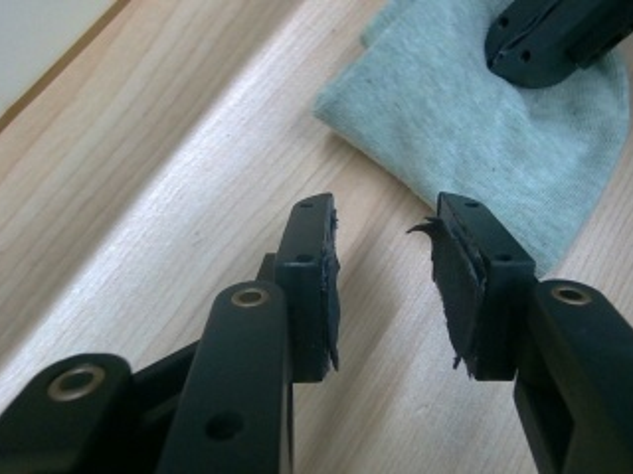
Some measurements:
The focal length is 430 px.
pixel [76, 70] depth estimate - 5.4 in.
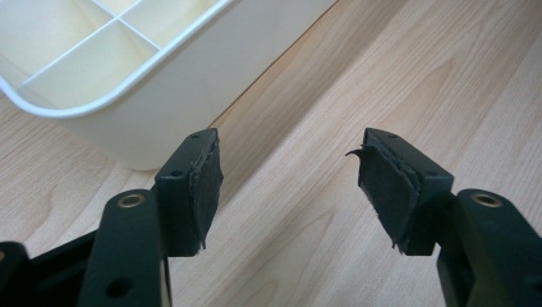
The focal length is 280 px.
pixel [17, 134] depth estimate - 7.0 in.
